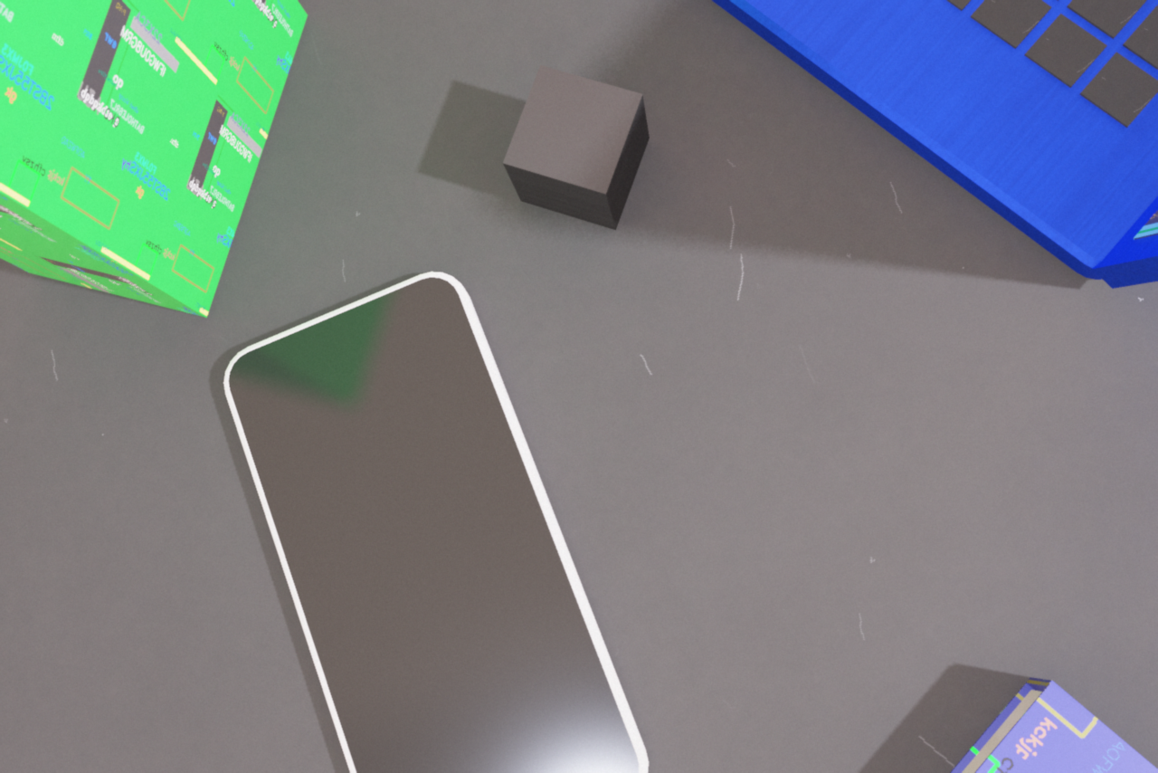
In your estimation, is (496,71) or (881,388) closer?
(881,388)

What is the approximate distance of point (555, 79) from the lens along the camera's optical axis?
1.118 ft

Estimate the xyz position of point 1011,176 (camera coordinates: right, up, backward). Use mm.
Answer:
(121, 58, -339)

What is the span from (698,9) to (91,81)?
0.180 metres

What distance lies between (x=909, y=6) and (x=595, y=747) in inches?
8.97

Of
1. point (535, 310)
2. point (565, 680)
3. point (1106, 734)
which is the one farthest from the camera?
point (535, 310)

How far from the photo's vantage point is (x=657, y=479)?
0.346 meters

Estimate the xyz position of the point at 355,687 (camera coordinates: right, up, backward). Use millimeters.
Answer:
(-62, -83, -336)

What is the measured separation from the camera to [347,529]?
13.58 inches

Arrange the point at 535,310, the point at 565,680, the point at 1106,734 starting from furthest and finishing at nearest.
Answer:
the point at 535,310 > the point at 565,680 > the point at 1106,734

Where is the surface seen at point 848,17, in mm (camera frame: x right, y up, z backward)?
(79, 108, -354)

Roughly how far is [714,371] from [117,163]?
0.170m

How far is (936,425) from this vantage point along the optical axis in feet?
1.113

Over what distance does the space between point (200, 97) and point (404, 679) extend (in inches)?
6.73

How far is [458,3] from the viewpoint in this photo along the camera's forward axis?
1.257 feet

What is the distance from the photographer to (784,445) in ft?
1.126

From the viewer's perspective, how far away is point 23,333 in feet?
1.241

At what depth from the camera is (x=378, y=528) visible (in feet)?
1.129

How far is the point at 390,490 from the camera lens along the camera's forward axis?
13.62 inches

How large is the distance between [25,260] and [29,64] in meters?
0.106

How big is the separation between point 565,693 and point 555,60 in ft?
0.624

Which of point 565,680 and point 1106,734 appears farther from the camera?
point 565,680
